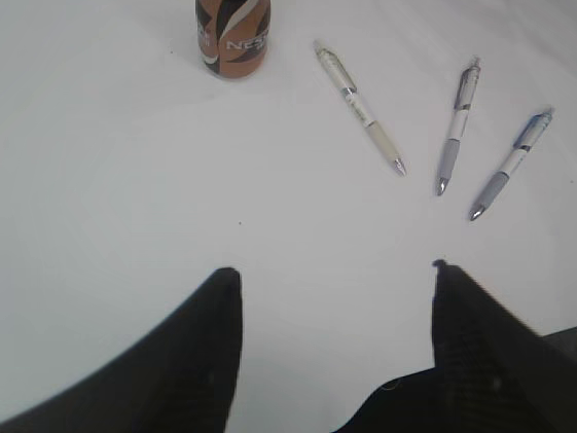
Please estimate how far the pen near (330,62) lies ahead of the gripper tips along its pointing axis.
37.0 cm
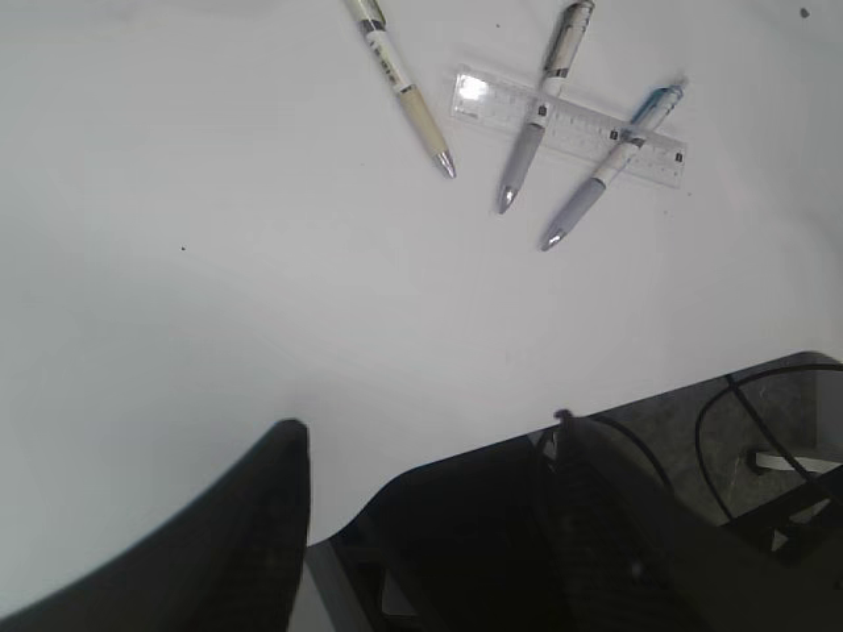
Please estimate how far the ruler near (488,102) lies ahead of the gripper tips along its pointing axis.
29.1 cm
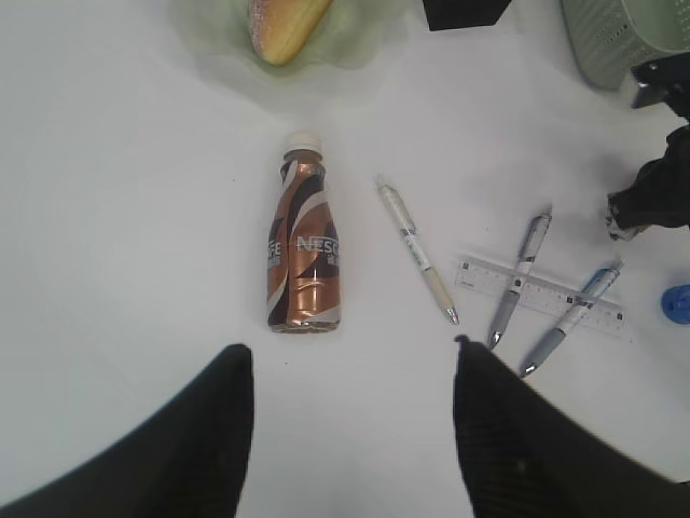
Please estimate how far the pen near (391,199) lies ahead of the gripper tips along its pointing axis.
35.4 cm
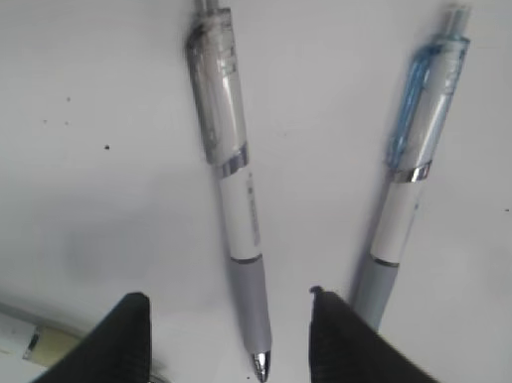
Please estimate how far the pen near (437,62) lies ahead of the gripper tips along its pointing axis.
7.4 cm
